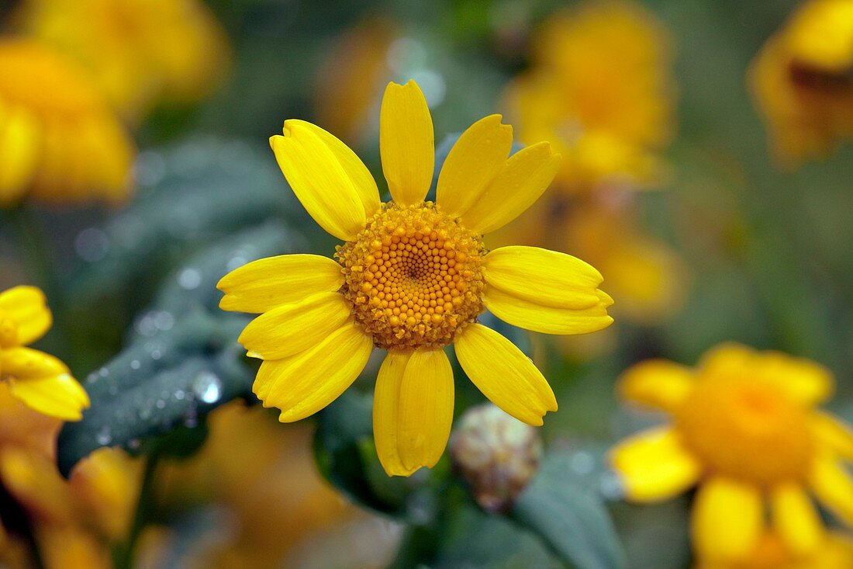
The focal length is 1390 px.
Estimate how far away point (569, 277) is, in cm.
14.8
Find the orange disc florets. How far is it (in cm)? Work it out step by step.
Position in the image: (414, 277)
Edges: (403, 206), (423, 347)
Span in pixels = √((423 - 403)² + (347 - 206)²) = 142 px
Real span ≈ 1.6 cm
Distance from the camera = focal length × real span / span in pixels = 1390 × 1.6 / 142 = 15.7 cm
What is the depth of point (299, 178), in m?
0.15
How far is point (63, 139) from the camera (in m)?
0.24
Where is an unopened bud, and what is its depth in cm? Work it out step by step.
Position in the image: (495, 456)
Edges: (482, 405), (509, 508)
Span in pixels = √((509 - 482)² + (508 - 405)²) = 106 px
Real span ≈ 1.3 cm
Distance from the camera = focal length × real span / span in pixels = 1390 × 1.3 / 106 = 17.0 cm
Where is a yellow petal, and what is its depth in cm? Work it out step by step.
Position in the image: (547, 314)
Edges: (483, 303), (612, 321)
Span in pixels = √((612 - 483)² + (321 - 303)²) = 130 px
Real span ≈ 1.4 cm
Distance from the camera = focal length × real span / span in pixels = 1390 × 1.4 / 130 = 15.0 cm
